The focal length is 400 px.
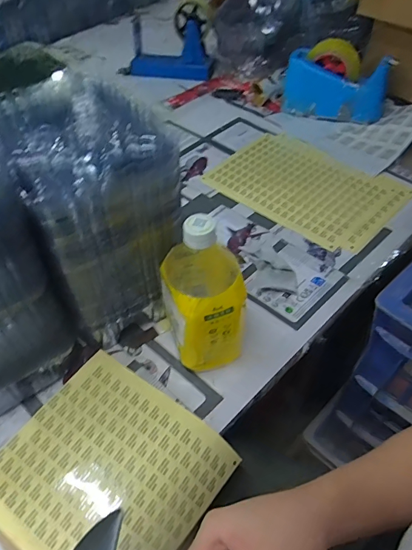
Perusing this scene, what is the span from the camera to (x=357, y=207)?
2.368ft

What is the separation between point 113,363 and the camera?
489 mm

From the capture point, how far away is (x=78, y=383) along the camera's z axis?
471 mm

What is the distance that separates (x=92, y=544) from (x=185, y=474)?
0.213 m

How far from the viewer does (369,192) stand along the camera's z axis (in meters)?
0.750

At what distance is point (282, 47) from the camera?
1034mm

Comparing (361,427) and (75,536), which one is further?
(361,427)

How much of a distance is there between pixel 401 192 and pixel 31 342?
677 millimetres

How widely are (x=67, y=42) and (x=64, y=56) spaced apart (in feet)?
0.244

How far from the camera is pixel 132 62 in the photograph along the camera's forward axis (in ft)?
3.340

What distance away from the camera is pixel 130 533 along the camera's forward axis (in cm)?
37.7

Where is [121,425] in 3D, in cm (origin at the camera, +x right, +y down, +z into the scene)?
(-9.7, 17.2, 43.9)

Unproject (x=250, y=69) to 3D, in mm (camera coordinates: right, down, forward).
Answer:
(96, -455, 975)

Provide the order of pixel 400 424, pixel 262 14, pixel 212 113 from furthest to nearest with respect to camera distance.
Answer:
pixel 262 14
pixel 212 113
pixel 400 424

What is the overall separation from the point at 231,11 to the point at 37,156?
0.834 metres

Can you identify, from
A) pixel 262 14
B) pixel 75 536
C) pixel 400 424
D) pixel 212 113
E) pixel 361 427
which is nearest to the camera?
pixel 75 536

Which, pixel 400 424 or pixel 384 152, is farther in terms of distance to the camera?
pixel 384 152

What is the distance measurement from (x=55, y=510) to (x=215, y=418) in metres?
0.196

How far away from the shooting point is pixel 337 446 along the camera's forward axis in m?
0.747

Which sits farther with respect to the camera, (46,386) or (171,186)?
(46,386)

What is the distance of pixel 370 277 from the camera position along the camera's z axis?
61.7 centimetres

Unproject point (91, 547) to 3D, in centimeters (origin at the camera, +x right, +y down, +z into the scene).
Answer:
(-6.7, 16.0, 21.7)

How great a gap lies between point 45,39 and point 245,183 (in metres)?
0.965
